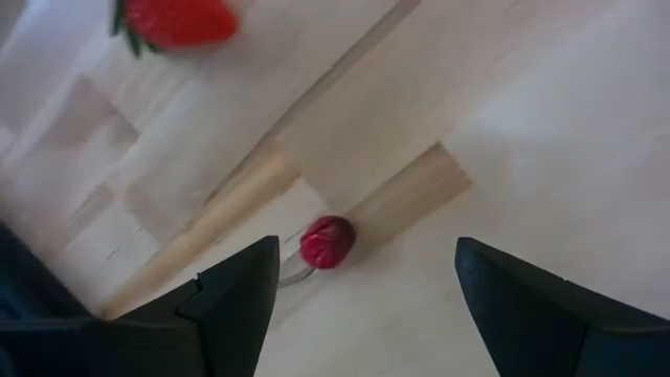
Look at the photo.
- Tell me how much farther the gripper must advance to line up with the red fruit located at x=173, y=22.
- Approximately 0.038 m
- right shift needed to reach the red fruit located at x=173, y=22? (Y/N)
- N
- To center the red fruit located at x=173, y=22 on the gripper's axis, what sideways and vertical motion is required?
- Left 0.070 m, up 0.072 m
